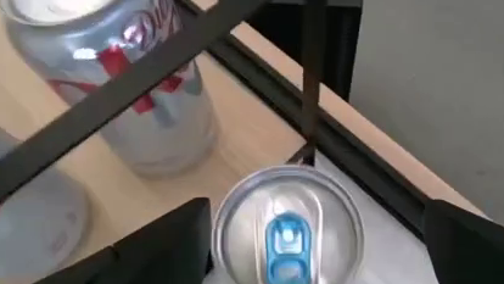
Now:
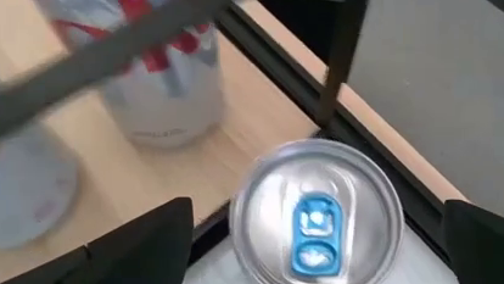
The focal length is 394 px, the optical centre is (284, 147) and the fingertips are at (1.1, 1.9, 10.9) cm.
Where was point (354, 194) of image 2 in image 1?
[321, 210]
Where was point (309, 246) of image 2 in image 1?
[283, 263]
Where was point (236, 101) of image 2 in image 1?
[226, 123]
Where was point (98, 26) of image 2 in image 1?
[86, 81]
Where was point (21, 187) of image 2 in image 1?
[36, 225]
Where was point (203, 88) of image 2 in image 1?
[192, 116]
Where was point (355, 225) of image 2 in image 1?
[323, 238]
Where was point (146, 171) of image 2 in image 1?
[150, 196]
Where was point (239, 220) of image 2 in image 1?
[220, 245]
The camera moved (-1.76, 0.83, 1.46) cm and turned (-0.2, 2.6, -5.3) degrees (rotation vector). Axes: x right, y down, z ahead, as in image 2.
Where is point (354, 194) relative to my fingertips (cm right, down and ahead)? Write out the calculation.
In image 1: (321, 210)
Lens distortion: small
With the camera's turn undone = (321, 210) rotated by (0.2, -2.6, 5.3) degrees = (297, 211)
Parallax in x = 297 - 354 = -57 px
Pixels from centre = 297 - 284 = 13 px
Depth = (focal length × move right - pixels from centre × move ahead) / parallax = (394 × (-1.76) - 13 × 1.46) / (-57) = (-693.44 - 18.98) / (-57) = -712.42 / (-57) = 12.5 cm
Right of the camera = (x - centre x) × depth / focal length = (354 - 284) × 12.5 / 394 = 2.2 cm
Down from the camera = (y - centre y) × depth / focal length = (194 - 147) × 12.5 / 394 = 1.5 cm
Offset = (right, down, depth) - fingertips = (2.2, 1.5, 12.5) - (1.1, 1.9, 10.9) = (1.1, -0.4, 1.6) cm
Between the fingers? no
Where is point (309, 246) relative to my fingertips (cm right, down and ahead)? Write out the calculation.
In image 1: (283, 263)
Lens distortion: small
With the camera's turn undone = (283, 263) rotated by (0.2, -2.6, 5.3) degrees = (254, 260)
Parallax in x = 254 - 309 = -55 px
Pixels from centre = 254 - 284 = -30 px
Depth = (focal length × move right - pixels from centre × move ahead) / parallax = (394 × (-1.76) - (-30) × 1.46) / (-55) = (-693.44 - (-43.8)) / (-55) = -649.64 / (-55) = 11.8 cm
Right of the camera = (x - centre x) × depth / focal length = (309 - 284) × 11.8 / 394 = 0.7 cm
Down from the camera = (y - centre y) × depth / focal length = (246 - 147) × 11.8 / 394 = 3.0 cm
Offset = (right, down, depth) - fingertips = (0.7, 3.0, 11.8) - (1.1, 1.9, 10.9) = (-0.4, 1.1, 0.9) cm
Between the fingers? maybe
